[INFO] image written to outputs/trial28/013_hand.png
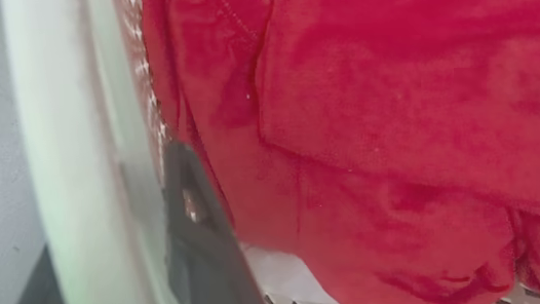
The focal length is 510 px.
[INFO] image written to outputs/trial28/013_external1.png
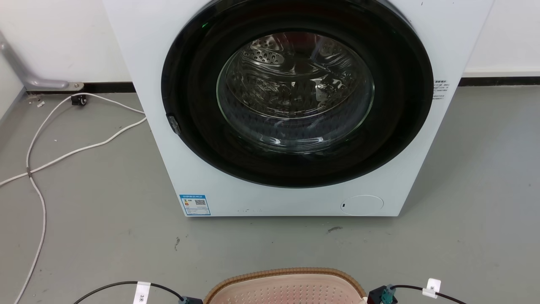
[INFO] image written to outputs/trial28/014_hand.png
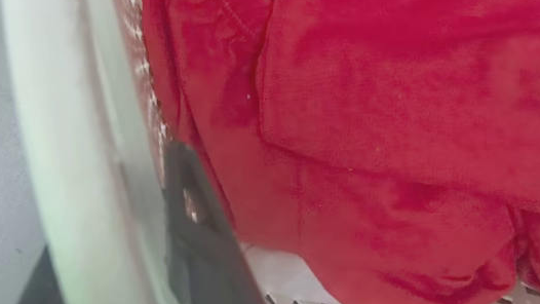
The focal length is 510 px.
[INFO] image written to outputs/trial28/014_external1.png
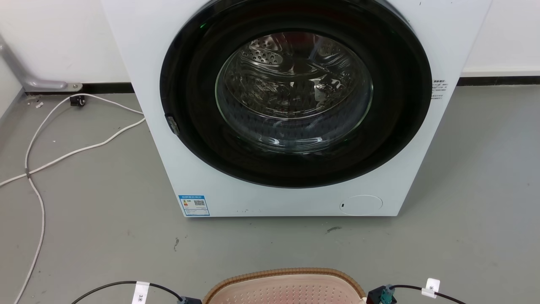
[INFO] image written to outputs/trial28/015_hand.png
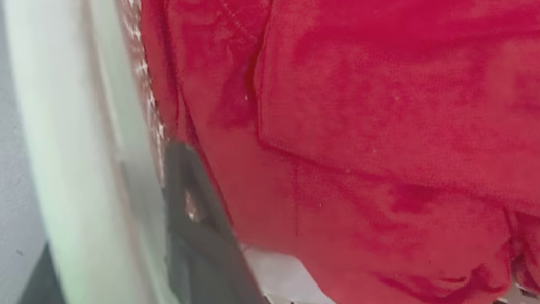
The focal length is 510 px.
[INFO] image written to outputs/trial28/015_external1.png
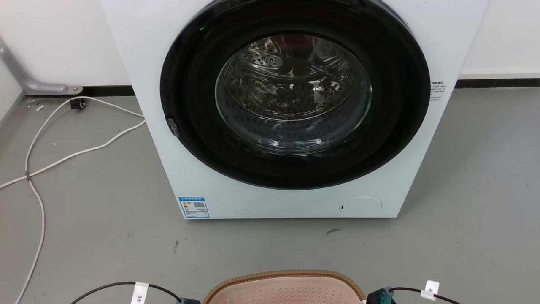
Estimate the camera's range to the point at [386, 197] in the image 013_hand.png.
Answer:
0.218 meters
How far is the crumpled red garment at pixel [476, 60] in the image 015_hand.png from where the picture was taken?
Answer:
0.219 meters
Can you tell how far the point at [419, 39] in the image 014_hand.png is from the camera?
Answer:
0.218 meters
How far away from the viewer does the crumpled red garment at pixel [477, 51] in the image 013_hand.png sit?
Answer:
0.209 meters
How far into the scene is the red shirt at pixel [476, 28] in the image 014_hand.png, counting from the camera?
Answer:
0.220 meters
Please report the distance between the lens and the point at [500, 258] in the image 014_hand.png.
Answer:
0.236 meters
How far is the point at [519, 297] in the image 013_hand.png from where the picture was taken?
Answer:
0.235 meters
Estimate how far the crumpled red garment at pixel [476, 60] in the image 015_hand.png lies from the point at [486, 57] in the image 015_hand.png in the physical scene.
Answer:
0.004 meters
